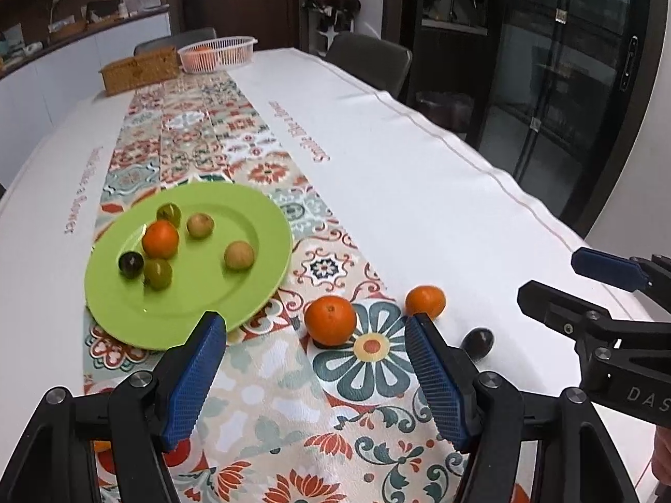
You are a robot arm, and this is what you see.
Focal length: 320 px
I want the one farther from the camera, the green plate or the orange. the green plate
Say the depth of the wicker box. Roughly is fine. 0.79 meters
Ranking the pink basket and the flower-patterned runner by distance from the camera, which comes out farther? the pink basket
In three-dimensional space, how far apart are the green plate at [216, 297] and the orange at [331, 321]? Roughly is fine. 0.11 meters
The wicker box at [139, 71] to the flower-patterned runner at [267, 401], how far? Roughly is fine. 1.00 meters
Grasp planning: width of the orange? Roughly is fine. 0.04 meters
